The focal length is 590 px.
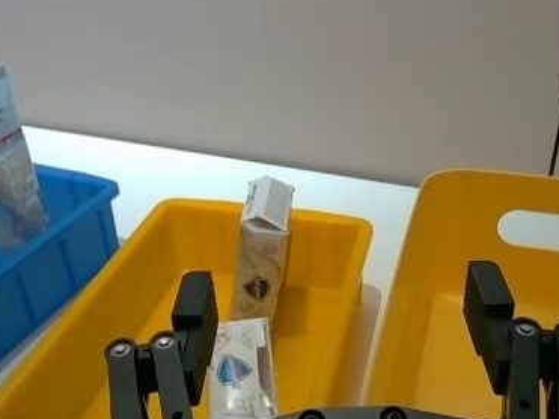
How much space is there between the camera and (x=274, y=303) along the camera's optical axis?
1.443 ft

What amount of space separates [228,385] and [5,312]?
0.239 metres

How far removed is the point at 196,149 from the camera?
73.5 cm

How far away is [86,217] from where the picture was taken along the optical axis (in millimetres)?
502

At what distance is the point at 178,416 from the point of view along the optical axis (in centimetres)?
14.3

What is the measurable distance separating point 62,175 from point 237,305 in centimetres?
22.7

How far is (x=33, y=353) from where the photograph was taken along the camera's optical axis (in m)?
0.367

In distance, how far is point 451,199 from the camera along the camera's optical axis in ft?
1.455

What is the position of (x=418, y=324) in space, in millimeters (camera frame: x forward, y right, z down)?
(452, 107, 89)

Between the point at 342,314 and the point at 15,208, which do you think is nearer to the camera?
the point at 342,314

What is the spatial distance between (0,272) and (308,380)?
0.232m

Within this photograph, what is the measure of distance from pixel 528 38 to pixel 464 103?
8.8 cm

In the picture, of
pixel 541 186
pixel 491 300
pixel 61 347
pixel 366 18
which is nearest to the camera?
pixel 491 300

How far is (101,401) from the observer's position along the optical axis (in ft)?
1.367

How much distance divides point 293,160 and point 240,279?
29.4 cm

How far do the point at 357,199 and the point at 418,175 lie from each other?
7.7 cm

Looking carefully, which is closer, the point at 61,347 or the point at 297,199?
the point at 61,347

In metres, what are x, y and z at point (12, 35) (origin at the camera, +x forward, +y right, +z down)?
(0.732, -0.323, -0.212)

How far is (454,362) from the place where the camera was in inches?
17.15

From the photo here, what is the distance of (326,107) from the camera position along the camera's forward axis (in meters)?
0.644

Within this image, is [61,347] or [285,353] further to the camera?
[285,353]

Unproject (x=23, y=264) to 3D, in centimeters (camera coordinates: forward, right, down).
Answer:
(44.9, -18.8, 4.0)

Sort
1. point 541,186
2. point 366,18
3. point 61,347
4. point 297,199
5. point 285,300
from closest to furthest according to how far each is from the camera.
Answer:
point 61,347 → point 541,186 → point 285,300 → point 366,18 → point 297,199
